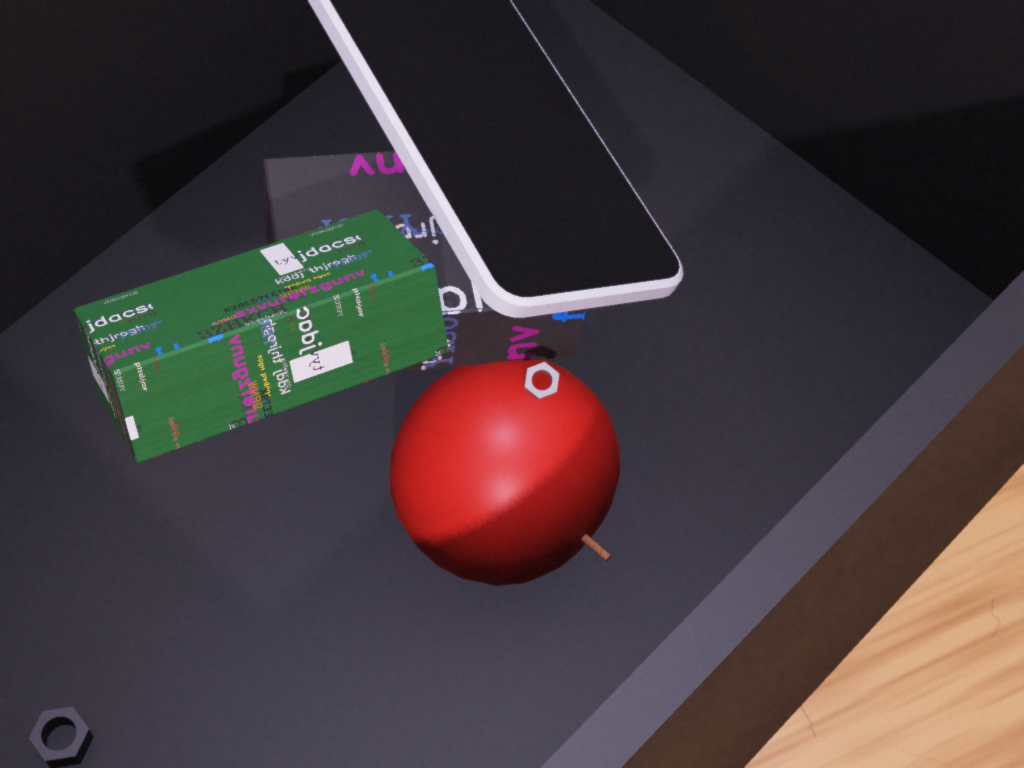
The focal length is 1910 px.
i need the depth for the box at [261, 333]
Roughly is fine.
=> 20 inches
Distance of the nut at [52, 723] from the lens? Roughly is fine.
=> 23 inches
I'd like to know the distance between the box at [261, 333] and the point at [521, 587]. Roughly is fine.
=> 6 inches
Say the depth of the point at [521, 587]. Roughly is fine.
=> 24 inches
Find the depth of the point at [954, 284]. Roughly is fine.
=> 27 inches
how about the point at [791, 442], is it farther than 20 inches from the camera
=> yes
